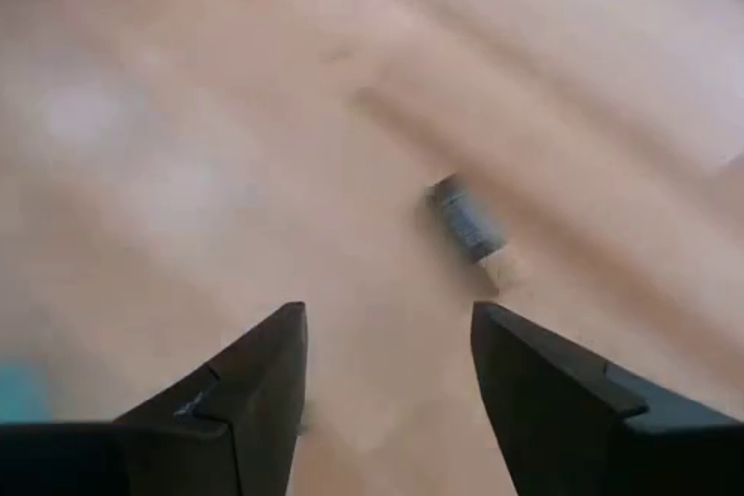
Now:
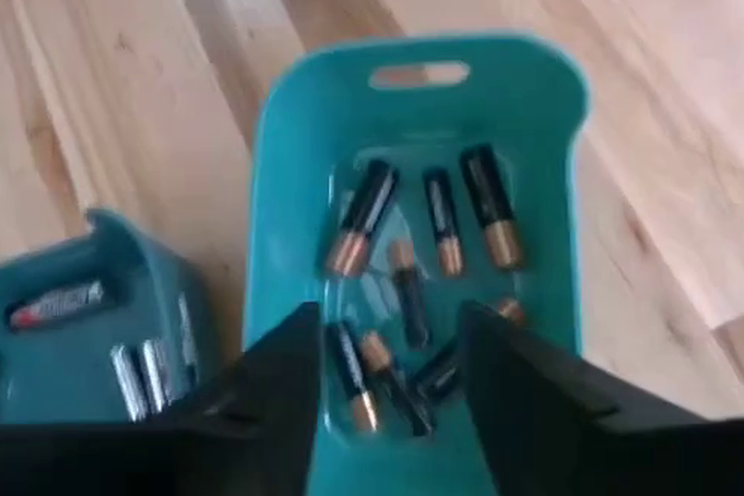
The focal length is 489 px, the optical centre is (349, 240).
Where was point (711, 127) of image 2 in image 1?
[195, 281]
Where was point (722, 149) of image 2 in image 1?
[209, 301]
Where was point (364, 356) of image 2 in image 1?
out of view
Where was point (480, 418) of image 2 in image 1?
on the gripper
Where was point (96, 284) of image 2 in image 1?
out of view
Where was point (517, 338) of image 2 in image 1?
on the gripper
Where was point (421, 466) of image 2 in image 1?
out of view
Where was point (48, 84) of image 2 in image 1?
out of view
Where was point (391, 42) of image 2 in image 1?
out of view
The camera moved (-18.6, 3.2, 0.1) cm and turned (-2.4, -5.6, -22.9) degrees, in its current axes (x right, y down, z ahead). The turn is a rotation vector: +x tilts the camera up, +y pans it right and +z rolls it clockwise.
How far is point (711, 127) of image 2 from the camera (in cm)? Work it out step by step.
In image 1: (195, 281)
Lens distortion: small
Corrected for the turn = (195, 281) rotated by (2.4, 5.6, 22.9) degrees = (245, 208)
Disparity in x = 245 - 711 = -466 px
Pixels from centre = 245 - 349 = -104 px
Depth = (focal length * move right - pixels from centre * move ahead) / disparity = (489 * (-18.6) - (-104) * 0.1) / (-466) = (-9095.4 - (-10.4)) / (-466) = -9085 / (-466) = 19.5 cm
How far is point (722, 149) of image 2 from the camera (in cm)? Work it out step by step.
In image 1: (209, 301)
Lens distortion: small
Corrected for the turn = (209, 301) rotated by (2.4, 5.6, 22.9) degrees = (250, 231)
Disparity in x = 250 - 722 = -472 px
Pixels from centre = 250 - 349 = -99 px
Depth = (focal length * move right - pixels from centre * move ahead) / disparity = (489 * (-18.6) - (-99) * 0.1) / (-472) = (-9095.4 - (-9.9)) / (-472) = -9085.5 / (-472) = 19.2 cm
